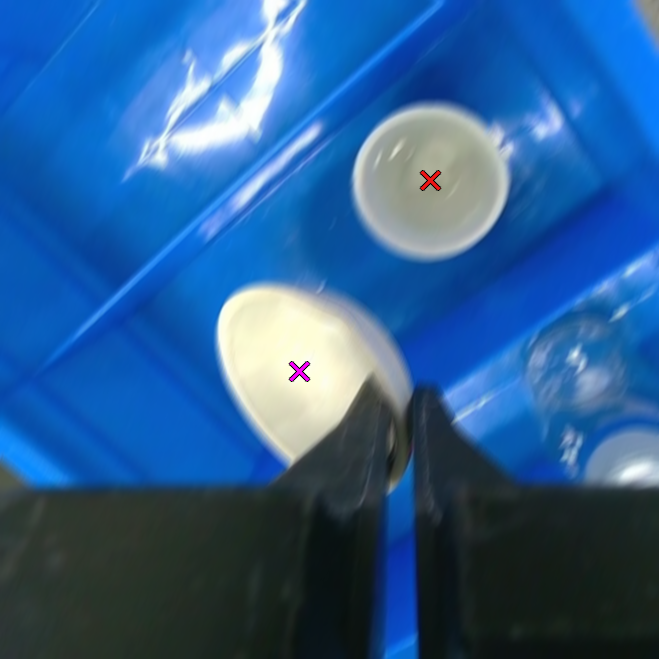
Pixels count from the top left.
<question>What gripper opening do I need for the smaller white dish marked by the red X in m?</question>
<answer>0.05</answer>
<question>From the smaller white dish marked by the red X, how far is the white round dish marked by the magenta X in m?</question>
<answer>0.07</answer>
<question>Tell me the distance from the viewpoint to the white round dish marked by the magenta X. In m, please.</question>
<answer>0.15</answer>
